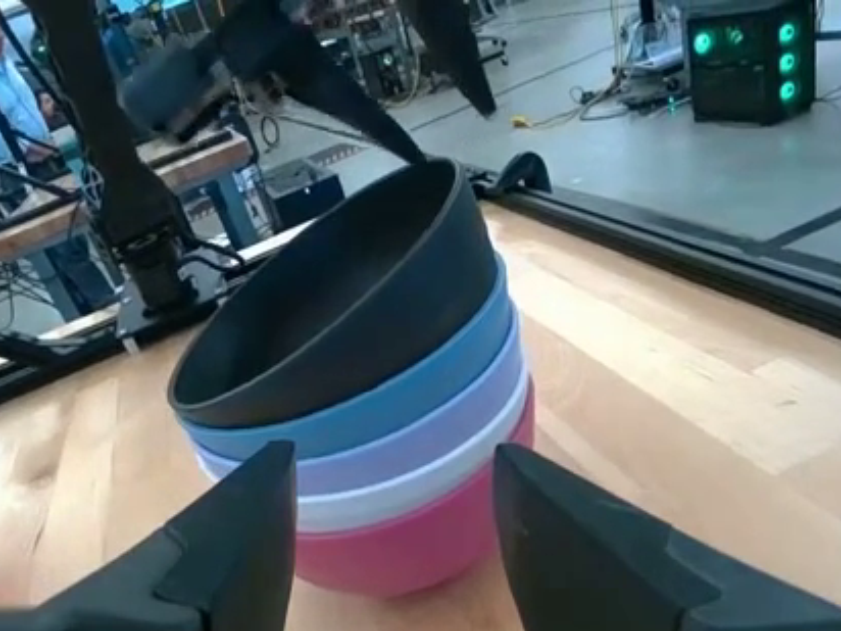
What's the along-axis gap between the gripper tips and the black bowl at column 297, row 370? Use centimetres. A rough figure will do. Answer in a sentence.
The remaining forward travel before the fingers are even with the black bowl at column 297, row 370 is 10cm.
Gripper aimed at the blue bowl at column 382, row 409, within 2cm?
No.
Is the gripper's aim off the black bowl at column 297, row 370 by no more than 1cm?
No.
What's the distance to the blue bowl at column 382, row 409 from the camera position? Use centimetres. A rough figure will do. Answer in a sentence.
The z-distance from the camera to the blue bowl at column 382, row 409 is 21cm.
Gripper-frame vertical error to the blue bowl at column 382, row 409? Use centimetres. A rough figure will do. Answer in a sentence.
For the arm to point straight at the blue bowl at column 382, row 409, its up/down shift in the gripper's own frame is 3cm down.
